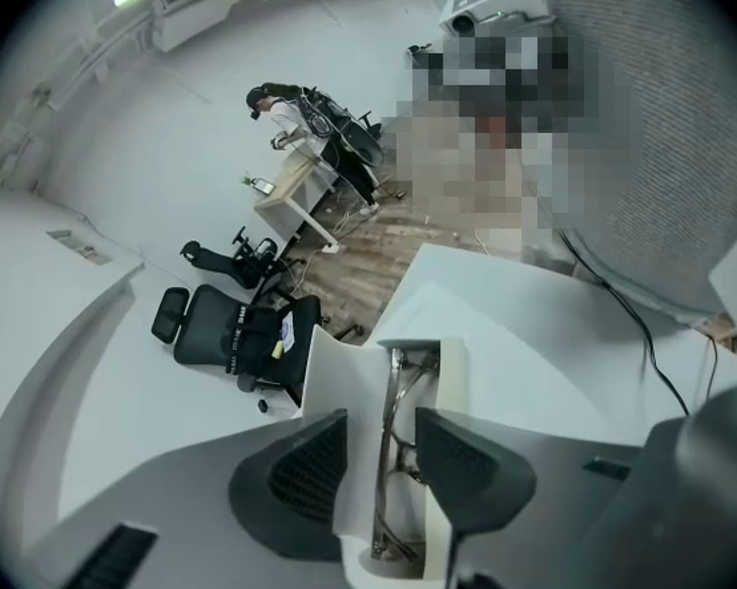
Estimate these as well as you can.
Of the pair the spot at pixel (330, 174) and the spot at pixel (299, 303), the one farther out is the spot at pixel (330, 174).
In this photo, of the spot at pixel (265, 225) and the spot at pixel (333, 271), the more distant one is the spot at pixel (265, 225).
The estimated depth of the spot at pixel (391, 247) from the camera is 179 cm.
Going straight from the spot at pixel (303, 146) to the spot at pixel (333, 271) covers 141 cm.
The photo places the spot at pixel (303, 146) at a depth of 188 cm.
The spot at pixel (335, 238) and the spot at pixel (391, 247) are 87 cm apart.
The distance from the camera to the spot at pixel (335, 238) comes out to 237 cm.
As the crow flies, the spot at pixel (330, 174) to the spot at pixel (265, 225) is 134 cm.
